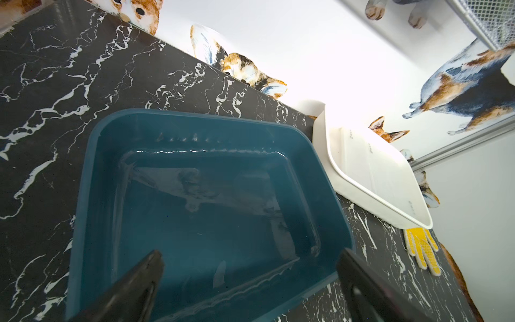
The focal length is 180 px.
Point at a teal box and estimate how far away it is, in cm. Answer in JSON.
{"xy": [91, 195], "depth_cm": 17.2}
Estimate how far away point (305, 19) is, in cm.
40.2
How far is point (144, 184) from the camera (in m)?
0.257
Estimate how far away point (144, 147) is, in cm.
26.8
